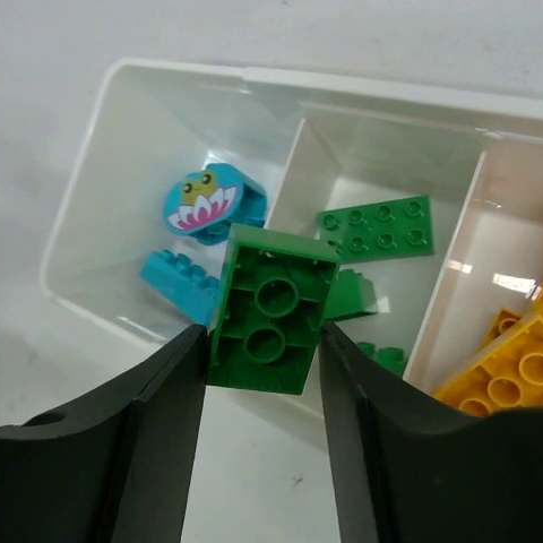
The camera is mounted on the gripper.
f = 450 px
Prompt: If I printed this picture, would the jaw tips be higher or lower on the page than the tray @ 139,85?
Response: Lower

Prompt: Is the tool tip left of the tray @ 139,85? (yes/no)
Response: No

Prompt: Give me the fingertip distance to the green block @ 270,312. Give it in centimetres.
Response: 2.0

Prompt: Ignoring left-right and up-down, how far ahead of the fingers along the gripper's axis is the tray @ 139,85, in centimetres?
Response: 17.2

